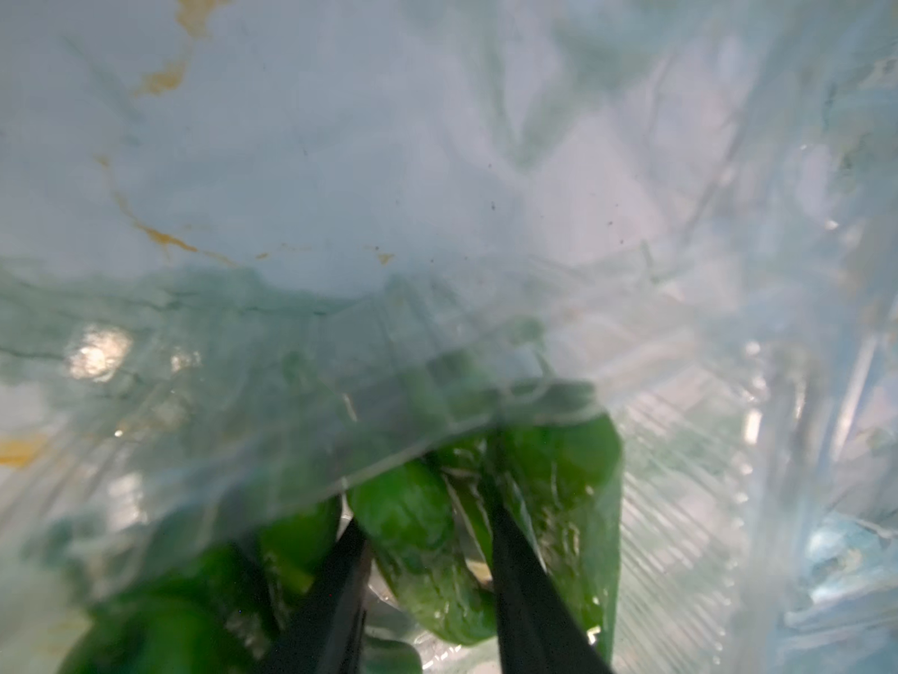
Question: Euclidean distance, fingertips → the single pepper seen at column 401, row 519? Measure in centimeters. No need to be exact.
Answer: 2 centimeters

